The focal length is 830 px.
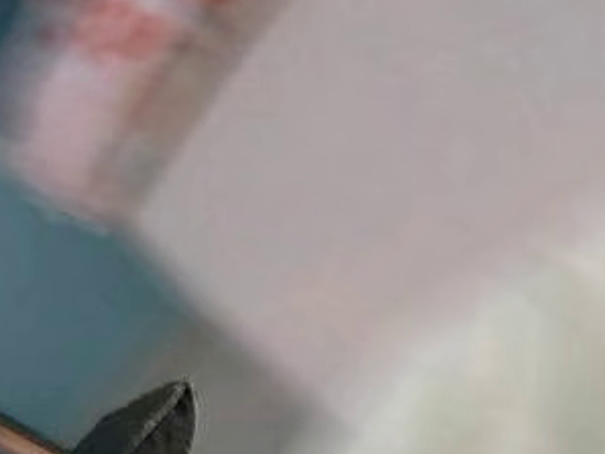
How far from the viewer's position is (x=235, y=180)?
0.836m

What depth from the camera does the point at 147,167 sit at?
3.286 ft

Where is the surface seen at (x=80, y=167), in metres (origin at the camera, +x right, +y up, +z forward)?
(-0.257, 0.067, 0.996)

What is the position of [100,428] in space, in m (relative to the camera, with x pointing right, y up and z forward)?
(-0.023, -0.023, 0.095)

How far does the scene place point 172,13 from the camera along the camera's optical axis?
0.984 meters

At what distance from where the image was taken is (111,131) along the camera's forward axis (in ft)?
3.253

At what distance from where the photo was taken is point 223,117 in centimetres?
96.6

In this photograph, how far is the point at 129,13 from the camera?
3.224 ft

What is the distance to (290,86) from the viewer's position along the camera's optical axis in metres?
0.882

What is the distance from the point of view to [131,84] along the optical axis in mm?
988

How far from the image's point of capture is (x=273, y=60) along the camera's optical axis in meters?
0.952
